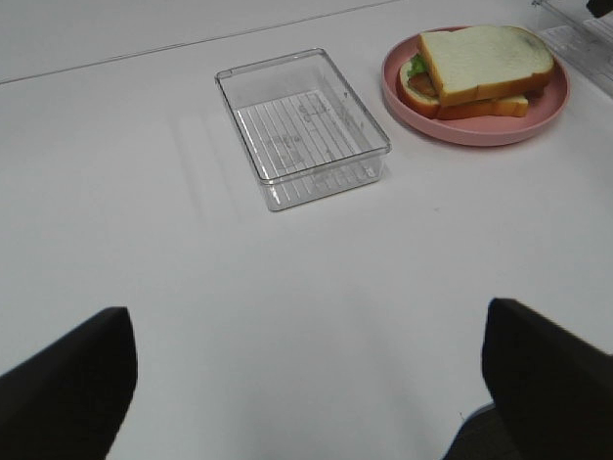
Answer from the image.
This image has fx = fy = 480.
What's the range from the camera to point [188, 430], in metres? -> 0.348
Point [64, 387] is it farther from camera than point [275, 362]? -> No.
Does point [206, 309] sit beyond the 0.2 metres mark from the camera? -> Yes.
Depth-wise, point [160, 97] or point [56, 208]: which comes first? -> point [56, 208]
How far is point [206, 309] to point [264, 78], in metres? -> 0.292
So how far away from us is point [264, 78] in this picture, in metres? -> 0.563
